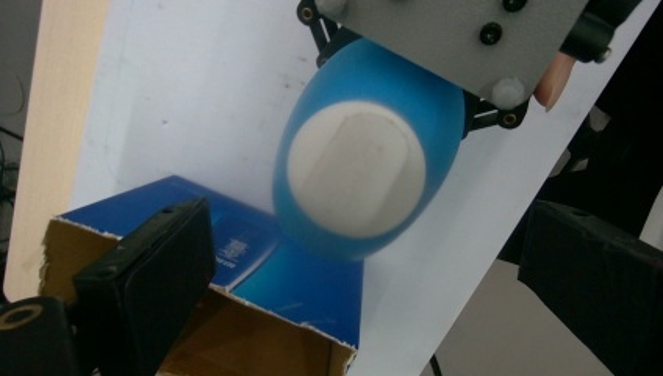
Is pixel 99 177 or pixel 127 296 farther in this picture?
pixel 99 177

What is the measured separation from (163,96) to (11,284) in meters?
0.389

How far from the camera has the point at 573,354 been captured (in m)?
1.214

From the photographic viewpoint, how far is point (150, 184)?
1.173 ft

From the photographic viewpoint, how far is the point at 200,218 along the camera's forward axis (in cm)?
10.6

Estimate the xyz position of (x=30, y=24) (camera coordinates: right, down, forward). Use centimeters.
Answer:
(-99.9, -54.4, 112.0)

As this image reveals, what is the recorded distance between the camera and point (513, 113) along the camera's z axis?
0.419ft

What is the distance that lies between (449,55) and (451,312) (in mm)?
412

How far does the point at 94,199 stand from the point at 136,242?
16.65 inches

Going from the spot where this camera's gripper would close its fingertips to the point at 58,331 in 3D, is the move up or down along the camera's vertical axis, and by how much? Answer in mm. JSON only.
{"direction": "down", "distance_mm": 19}

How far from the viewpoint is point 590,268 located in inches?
3.36

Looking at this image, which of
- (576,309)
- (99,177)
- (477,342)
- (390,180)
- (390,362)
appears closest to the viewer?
(390,180)

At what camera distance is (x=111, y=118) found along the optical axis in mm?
395

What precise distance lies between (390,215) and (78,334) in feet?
0.234

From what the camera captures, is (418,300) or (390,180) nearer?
(390,180)

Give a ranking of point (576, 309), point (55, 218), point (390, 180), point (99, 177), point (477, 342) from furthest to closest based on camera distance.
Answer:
1. point (477, 342)
2. point (99, 177)
3. point (55, 218)
4. point (576, 309)
5. point (390, 180)

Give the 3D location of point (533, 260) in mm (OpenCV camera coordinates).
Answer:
(64, 23, 107)

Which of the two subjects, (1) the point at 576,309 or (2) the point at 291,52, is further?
(2) the point at 291,52

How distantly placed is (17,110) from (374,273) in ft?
4.811

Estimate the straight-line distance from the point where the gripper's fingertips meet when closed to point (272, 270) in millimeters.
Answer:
204

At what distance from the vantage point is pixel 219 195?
0.399 meters

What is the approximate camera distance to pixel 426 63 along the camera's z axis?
72 mm

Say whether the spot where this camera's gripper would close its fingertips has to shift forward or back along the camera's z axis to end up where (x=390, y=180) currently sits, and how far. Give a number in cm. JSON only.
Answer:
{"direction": "back", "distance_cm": 4.3}

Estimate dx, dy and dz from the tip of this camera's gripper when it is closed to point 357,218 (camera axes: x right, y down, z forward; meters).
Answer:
(-0.004, -0.001, -0.042)

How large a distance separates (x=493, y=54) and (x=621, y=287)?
0.061 meters

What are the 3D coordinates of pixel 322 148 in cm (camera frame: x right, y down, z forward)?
(-0.2, -0.9, 7.2)

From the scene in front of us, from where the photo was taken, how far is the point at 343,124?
70 mm
